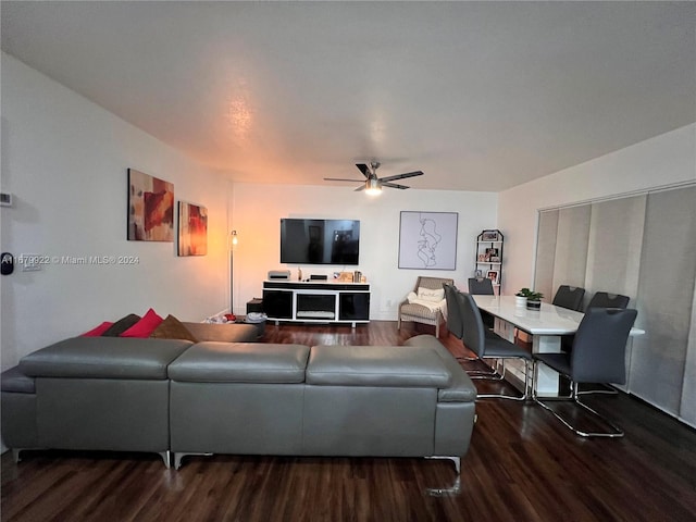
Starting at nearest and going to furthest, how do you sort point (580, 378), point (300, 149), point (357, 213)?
point (580, 378)
point (300, 149)
point (357, 213)

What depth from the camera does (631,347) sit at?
2.95 metres

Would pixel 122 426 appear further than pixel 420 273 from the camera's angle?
No

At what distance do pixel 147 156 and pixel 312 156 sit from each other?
1.76m

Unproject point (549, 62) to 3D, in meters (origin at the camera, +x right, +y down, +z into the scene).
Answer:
(1.17, -1.15, 1.70)

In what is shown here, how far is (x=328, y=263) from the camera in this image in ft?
17.9

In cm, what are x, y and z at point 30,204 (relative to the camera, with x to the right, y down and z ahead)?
(-214, -38, 198)

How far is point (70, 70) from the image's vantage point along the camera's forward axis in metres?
1.95

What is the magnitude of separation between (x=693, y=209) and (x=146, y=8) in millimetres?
4089

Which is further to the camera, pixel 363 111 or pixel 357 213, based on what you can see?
pixel 357 213

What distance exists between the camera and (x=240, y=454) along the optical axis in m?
1.69

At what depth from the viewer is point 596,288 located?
3336mm

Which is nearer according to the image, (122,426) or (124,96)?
(122,426)

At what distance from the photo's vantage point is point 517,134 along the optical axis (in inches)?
109

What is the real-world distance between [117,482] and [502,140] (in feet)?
13.0

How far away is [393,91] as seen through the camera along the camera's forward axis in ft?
6.84

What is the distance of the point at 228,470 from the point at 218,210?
13.1 feet

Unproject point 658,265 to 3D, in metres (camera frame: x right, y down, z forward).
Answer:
(2.87, 0.05, 2.71)

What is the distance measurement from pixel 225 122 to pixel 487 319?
389 centimetres

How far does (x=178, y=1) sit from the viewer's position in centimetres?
135

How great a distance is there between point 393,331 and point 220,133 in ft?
12.4

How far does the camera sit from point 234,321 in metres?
3.97

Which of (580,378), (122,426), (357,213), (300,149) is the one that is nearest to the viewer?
(122,426)
